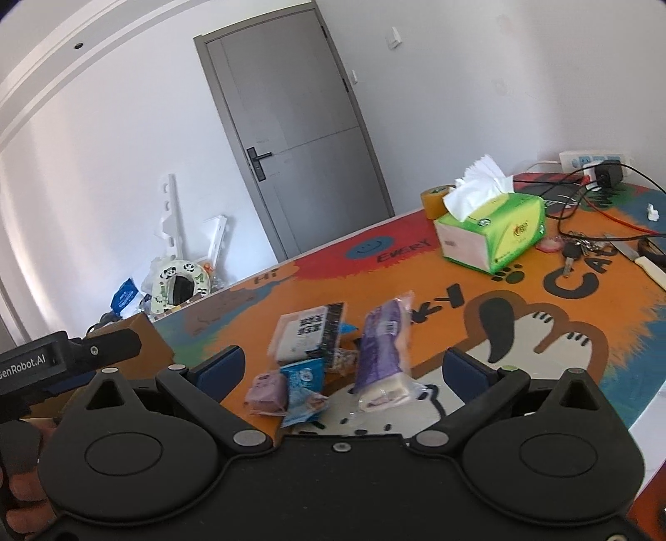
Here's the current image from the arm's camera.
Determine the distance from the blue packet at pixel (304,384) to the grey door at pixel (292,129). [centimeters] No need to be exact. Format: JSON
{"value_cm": 189}
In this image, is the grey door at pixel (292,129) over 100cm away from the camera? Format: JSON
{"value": true}
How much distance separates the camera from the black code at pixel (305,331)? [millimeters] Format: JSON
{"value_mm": 276}
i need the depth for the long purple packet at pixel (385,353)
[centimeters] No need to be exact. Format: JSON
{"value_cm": 24}
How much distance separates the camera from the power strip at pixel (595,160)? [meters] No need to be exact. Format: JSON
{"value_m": 0.45}
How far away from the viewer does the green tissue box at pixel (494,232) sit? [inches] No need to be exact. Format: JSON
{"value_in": 12}
